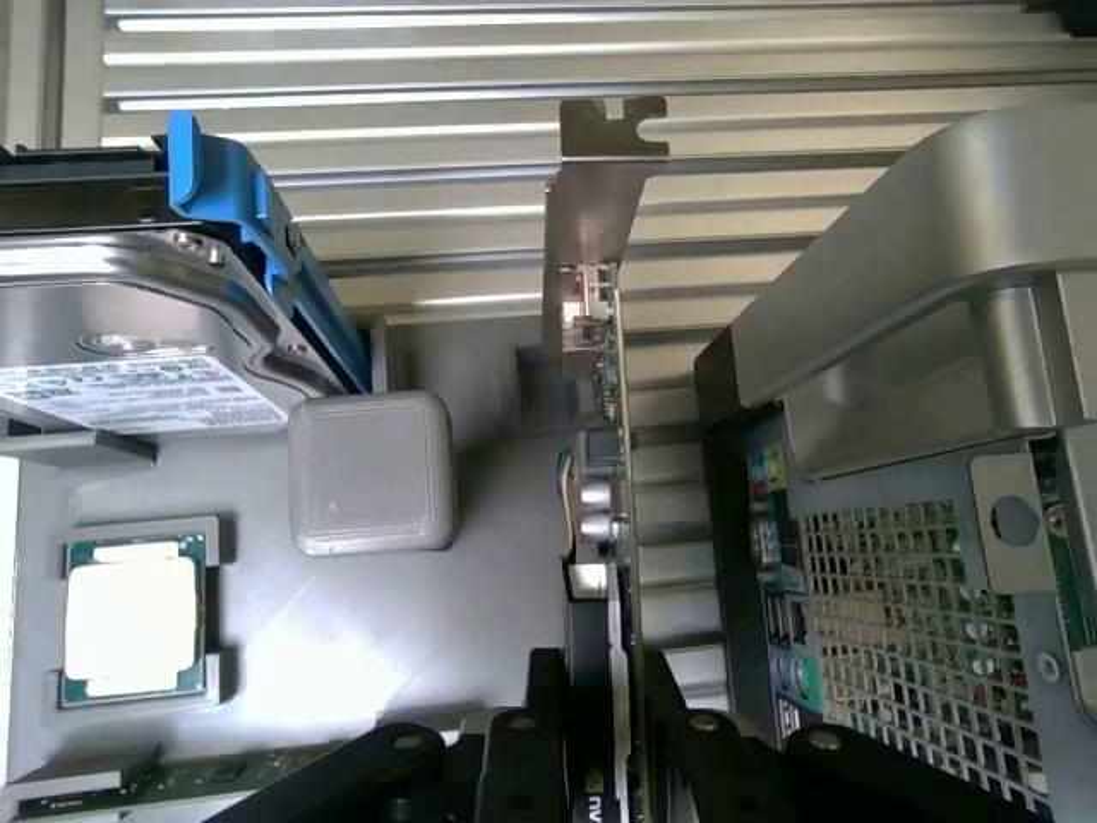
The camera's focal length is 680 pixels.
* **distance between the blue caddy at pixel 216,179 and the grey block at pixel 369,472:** 58 mm
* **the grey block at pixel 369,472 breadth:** 30 mm
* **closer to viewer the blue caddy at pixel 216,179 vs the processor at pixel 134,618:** the blue caddy
